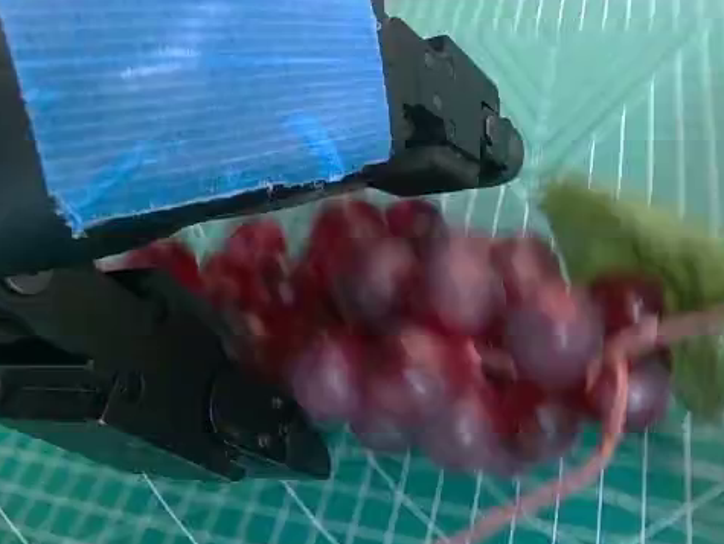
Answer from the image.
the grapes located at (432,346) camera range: 10 cm
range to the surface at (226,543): 15 cm
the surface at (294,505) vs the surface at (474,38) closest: the surface at (294,505)
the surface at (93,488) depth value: 17 cm
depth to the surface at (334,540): 14 cm
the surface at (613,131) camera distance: 21 cm
